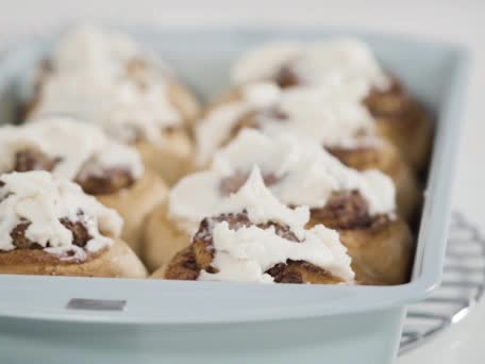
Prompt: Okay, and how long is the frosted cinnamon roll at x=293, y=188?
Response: 3.5 inches

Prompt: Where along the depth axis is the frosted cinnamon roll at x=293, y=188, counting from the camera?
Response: 19.1 inches

